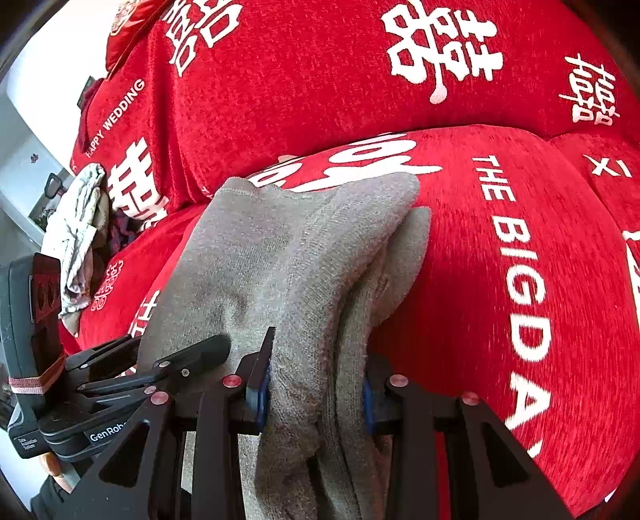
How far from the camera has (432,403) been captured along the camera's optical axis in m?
0.069

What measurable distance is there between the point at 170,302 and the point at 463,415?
18.2 centimetres

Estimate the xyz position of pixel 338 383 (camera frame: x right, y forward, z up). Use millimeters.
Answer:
(9, 86, -41)

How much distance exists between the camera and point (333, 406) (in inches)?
3.22

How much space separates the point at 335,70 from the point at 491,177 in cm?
26.4

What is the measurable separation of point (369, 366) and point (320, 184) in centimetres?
28.6

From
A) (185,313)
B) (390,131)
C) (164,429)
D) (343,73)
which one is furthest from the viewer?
(390,131)

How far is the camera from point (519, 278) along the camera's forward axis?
5.21 inches

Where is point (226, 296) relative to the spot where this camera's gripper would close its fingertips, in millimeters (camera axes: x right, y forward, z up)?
(-60, 30, 21)

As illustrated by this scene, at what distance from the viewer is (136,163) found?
0.530 m

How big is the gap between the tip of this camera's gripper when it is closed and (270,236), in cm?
9.1

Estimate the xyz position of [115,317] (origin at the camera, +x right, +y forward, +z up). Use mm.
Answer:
(-467, 431, -103)

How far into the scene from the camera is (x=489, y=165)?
0.213 m

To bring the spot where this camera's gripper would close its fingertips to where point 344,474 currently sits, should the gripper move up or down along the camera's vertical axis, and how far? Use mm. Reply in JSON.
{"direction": "down", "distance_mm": 40}

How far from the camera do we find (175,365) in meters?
0.120

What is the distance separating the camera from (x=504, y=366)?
0.110 m

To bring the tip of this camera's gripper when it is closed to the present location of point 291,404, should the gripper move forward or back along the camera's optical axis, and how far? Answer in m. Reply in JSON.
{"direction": "back", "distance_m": 0.051}

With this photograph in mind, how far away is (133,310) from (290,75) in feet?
1.735

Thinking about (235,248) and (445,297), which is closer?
(445,297)

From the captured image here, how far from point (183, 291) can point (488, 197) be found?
0.277 meters

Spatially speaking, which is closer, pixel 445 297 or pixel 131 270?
pixel 445 297

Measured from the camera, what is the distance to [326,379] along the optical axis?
3.36 inches

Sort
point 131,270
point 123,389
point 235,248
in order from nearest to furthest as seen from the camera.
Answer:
point 123,389 → point 235,248 → point 131,270

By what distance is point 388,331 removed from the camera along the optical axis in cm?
15.8

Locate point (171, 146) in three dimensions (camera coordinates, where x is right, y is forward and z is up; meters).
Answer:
(-0.359, 0.482, 0.318)

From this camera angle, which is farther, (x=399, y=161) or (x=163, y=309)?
(x=399, y=161)

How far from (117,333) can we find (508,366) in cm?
61.7
